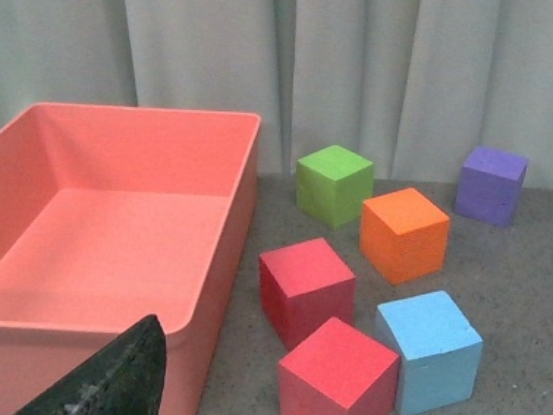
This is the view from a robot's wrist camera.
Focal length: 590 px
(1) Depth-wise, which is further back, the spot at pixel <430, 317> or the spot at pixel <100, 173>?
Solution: The spot at pixel <100, 173> is further away.
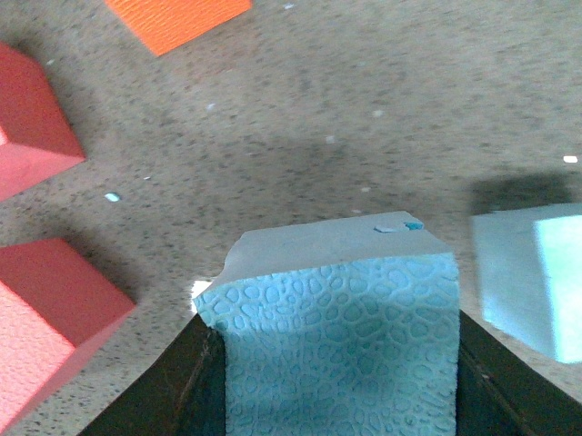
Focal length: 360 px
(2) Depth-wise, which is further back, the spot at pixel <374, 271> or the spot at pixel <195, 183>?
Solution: The spot at pixel <195, 183> is further away.
